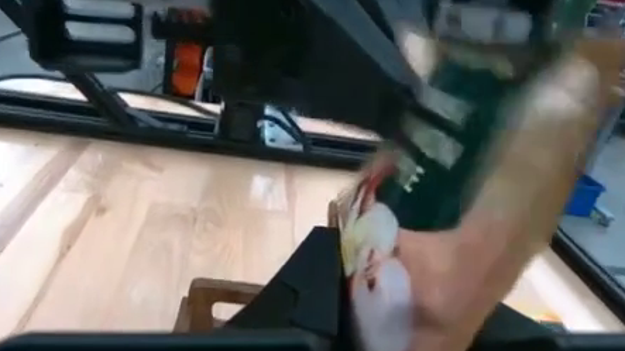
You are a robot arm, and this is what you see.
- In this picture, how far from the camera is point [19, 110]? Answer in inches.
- 21.4 in
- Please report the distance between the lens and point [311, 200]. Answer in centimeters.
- 52.0 cm
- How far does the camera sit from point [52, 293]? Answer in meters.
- 0.326 m
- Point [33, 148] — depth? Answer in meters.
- 0.504 m
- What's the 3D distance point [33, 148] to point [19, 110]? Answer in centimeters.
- 7.8 cm
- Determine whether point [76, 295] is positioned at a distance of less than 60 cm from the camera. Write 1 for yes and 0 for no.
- 1
